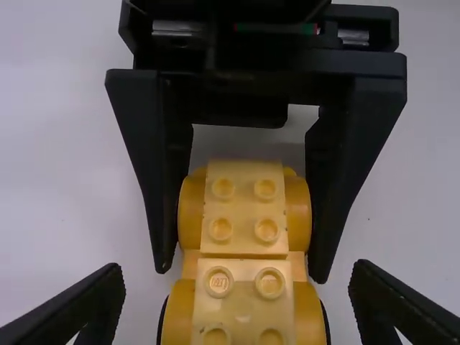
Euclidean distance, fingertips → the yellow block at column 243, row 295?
Close to 6 millimetres.
